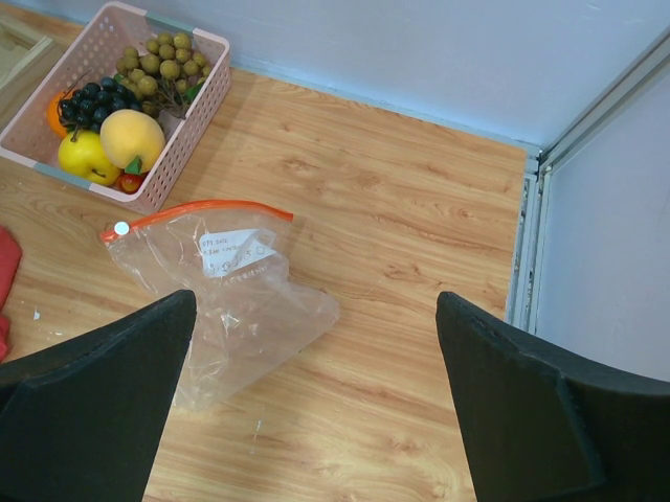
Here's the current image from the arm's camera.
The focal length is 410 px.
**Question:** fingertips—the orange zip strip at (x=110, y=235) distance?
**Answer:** The Euclidean distance from the gripper fingertips to the orange zip strip at (x=110, y=235) is 418 mm.

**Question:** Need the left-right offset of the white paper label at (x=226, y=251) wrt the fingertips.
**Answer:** With respect to the gripper tips, the lateral displacement of the white paper label at (x=226, y=251) is 118 mm left.

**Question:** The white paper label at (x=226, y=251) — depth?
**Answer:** Measured from the camera, the white paper label at (x=226, y=251) is 481 mm away.

